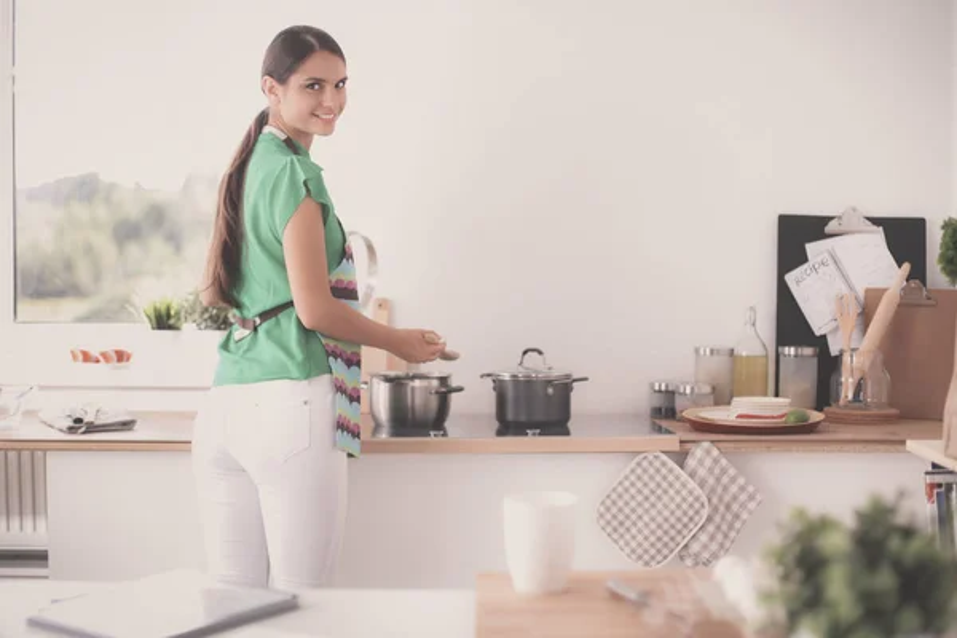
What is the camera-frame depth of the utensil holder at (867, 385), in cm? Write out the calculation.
Opposite edges: (831, 378), (890, 378)
Real span across the view ~ 16.6 cm
Span in the image = 890 - 831 = 59 px
Focal length ~ 1000 px
Depth = focal length * real span / span in the image = 1000 * 16.6 / 59 = 281.4 cm
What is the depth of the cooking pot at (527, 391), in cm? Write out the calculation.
Opposite edges: (480, 377), (587, 377)
Real span across the view ~ 28.6 cm
Span in the image = 587 - 480 = 107 px
Depth = focal length * real span / span in the image = 1000 * 28.6 / 107 = 267.3 cm
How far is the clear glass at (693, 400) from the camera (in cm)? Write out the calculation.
Opposite edges: (674, 399), (714, 399)
Real span across the view ~ 11.4 cm
Span in the image = 714 - 674 = 40 px
Depth = focal length * real span / span in the image = 1000 * 11.4 / 40 = 285.0 cm
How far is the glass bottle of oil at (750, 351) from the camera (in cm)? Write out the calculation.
Opposite edges: (750, 306), (750, 396)
Real span across the view ~ 26.9 cm
Span in the image = 396 - 306 = 90 px
Depth = focal length * real span / span in the image = 1000 * 26.9 / 90 = 298.9 cm
